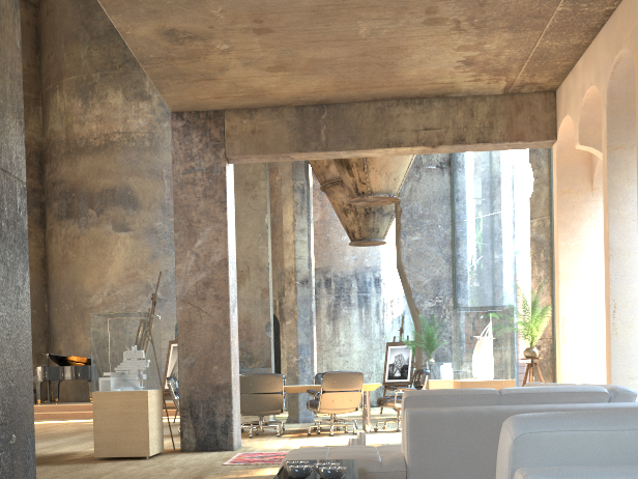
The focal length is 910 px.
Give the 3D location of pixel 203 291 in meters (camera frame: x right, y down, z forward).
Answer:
(-1.31, 0.59, 10.35)

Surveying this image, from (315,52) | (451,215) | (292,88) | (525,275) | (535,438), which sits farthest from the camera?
(525,275)

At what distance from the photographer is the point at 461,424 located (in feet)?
15.7

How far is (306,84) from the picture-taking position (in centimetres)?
991

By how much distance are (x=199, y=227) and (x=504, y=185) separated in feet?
65.1

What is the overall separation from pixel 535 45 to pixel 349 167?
20.1ft

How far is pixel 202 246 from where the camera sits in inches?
410

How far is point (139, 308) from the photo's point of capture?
23907 millimetres

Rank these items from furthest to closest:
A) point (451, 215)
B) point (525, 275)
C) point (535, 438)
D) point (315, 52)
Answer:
point (525, 275), point (451, 215), point (315, 52), point (535, 438)

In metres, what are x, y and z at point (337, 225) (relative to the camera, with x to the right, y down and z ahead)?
(0.46, -0.33, 24.01)

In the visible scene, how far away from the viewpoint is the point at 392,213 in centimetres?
1972

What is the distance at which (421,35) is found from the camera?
8718 mm

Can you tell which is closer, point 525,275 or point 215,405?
point 215,405

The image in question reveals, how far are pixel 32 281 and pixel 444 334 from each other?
13550 mm

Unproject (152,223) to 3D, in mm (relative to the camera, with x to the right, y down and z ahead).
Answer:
(-4402, -419, 24352)

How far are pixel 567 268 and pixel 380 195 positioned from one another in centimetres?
502

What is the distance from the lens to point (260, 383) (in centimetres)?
1222

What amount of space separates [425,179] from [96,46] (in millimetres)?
11784

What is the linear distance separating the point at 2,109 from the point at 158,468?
17.4 feet

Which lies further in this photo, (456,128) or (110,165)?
(110,165)

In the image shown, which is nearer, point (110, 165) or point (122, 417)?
point (122, 417)

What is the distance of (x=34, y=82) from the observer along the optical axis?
26493mm

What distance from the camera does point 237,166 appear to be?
58.0 feet
